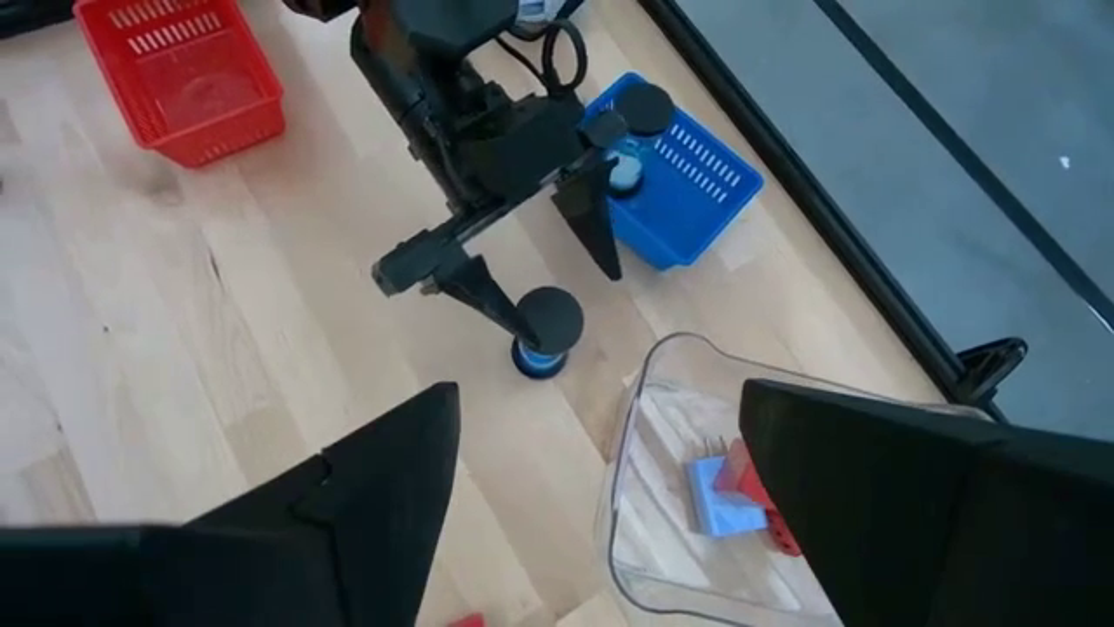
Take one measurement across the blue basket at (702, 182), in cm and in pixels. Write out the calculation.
Physical size ≈ 12.0 cm
Edges: (636, 250), (723, 144)
Size in pixels = √((723 − 636)² + (250 − 144)²) = 137 px
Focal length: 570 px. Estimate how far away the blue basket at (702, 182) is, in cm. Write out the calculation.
Depth = focal length × physical size ÷ size in pixels = 570 × 12.0 ÷ 137 = 49.9 cm
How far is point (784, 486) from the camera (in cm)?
9.2
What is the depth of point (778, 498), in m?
0.094
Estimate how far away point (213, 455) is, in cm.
41.2
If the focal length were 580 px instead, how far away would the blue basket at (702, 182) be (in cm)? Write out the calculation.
Depth = focal length × physical size ÷ size in pixels = 580 × 12.0 ÷ 137 = 50.8 cm
